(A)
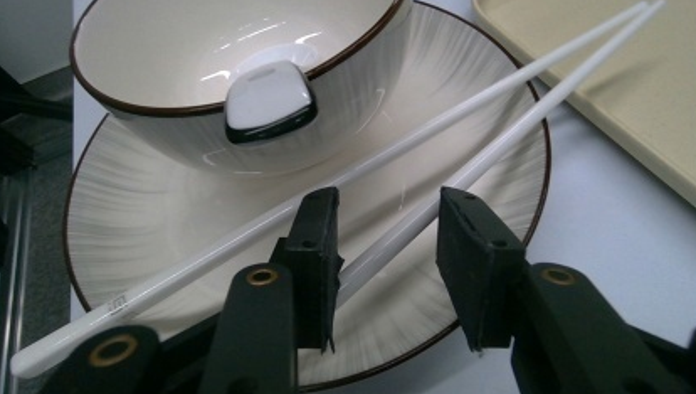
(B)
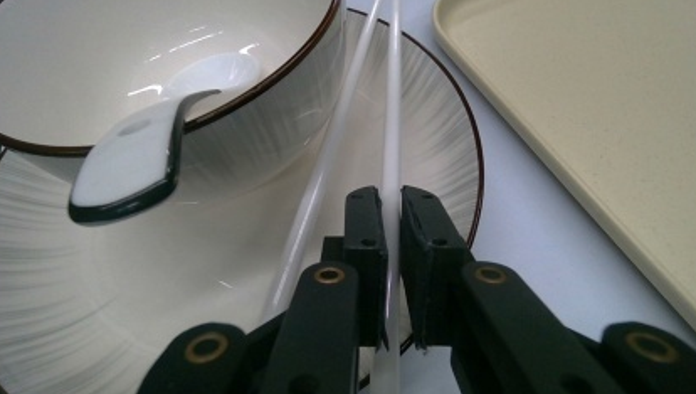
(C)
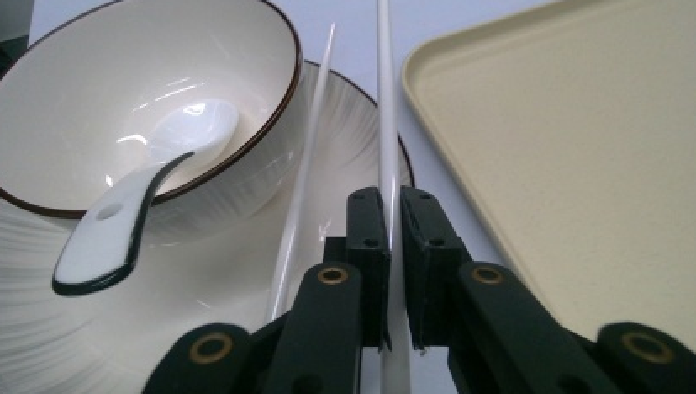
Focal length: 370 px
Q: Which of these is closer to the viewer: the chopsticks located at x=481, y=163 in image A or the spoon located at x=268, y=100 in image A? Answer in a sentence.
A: The spoon is in front.
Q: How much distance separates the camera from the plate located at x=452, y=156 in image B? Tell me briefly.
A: About 132 mm.
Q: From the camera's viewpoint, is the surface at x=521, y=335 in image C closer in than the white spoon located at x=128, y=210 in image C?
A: Yep
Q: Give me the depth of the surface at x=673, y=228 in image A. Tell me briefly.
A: 128 mm or so.
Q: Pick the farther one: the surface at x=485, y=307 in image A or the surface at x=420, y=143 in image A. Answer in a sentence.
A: The surface at x=420, y=143 in image A is further away.
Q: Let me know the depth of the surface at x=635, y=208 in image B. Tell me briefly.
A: Estimated at 135 mm.
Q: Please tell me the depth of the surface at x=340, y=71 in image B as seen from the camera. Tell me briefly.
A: Maybe 120 mm.
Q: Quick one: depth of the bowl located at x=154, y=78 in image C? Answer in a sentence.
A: It's about 171 mm away.
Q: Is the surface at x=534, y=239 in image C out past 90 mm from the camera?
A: Yep
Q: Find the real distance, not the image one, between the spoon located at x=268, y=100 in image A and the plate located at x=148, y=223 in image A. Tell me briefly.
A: About 115 mm apart.
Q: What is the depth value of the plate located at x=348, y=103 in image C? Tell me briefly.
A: Roughly 183 mm from the viewpoint.
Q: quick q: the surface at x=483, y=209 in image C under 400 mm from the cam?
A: Yep
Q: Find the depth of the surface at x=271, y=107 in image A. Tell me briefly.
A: About 66 mm from the camera.
